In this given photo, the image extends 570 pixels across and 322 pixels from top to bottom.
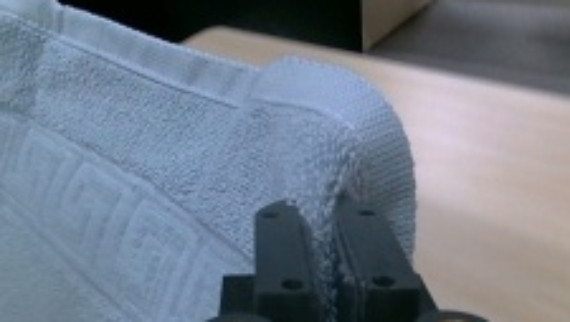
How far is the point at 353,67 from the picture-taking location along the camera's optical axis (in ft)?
1.746

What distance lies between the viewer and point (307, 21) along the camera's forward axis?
1321 millimetres

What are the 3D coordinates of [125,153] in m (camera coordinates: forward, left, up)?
(0.208, 0.061, 0.003)

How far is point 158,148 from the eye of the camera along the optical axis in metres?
0.198

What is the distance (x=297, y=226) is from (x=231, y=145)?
0.078m

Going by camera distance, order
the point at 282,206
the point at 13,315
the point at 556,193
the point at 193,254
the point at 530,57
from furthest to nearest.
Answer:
the point at 530,57 > the point at 556,193 > the point at 13,315 > the point at 193,254 > the point at 282,206

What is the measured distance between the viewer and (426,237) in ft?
1.088

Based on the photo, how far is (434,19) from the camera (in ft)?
6.810

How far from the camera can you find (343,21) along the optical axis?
1398mm

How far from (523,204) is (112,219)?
0.246m

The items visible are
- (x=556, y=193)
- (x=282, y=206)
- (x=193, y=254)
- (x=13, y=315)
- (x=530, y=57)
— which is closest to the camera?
(x=282, y=206)

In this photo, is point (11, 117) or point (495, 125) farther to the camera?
point (495, 125)

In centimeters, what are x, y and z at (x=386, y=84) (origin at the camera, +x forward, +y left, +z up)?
(48.9, -8.7, 6.5)

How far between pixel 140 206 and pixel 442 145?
0.863 ft

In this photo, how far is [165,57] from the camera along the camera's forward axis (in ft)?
0.676

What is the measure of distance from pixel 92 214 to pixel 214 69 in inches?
2.96

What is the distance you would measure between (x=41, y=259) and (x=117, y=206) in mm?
52

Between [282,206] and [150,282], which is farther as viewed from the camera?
[150,282]

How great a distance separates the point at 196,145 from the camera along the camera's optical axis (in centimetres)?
18.6

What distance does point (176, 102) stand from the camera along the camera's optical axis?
19.8 cm

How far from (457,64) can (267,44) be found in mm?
1281

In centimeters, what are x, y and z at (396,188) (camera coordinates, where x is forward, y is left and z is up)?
(13.4, -2.7, -0.7)

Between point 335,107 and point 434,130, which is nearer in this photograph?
point 335,107
